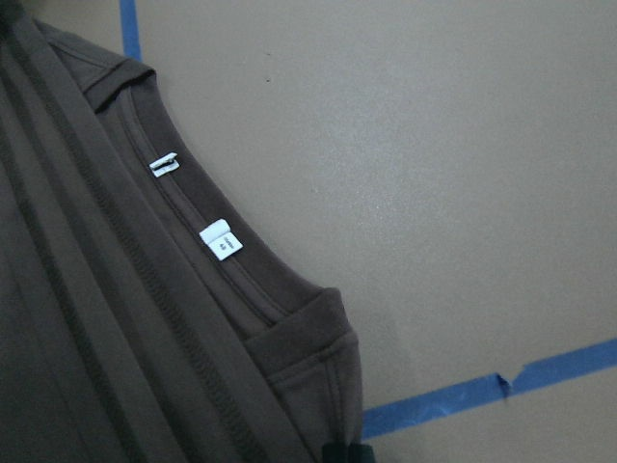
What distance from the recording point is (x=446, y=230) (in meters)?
0.21

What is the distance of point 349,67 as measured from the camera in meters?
0.27

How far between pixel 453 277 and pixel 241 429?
11.2 cm

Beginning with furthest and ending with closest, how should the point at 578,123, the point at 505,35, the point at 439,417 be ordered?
the point at 505,35 > the point at 578,123 > the point at 439,417

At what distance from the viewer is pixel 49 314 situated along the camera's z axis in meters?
0.20

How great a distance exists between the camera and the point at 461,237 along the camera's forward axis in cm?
21.2

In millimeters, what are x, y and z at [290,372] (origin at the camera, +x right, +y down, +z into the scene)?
(-8, 58, 182)

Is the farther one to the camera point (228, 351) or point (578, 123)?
point (578, 123)

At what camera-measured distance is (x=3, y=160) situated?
23.6 cm

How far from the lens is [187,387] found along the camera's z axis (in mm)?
180

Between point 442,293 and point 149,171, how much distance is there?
0.16 m

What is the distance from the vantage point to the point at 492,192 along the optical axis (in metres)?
0.22

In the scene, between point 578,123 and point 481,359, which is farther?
point 578,123

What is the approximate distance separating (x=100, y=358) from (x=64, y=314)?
1.11 inches

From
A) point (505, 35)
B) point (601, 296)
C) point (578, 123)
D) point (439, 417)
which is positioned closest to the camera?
point (439, 417)

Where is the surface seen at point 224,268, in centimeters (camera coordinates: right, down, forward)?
(-4.0, 1.8, 20.6)

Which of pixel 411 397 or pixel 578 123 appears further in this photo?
pixel 578 123

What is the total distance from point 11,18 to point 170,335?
240mm

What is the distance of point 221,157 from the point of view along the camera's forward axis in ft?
0.78

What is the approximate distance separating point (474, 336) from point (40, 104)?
26.0 cm

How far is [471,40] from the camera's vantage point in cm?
27.3

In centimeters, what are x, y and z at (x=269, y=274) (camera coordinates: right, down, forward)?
(-1.8, 2.0, 20.4)

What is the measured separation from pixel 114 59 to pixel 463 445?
0.903 ft
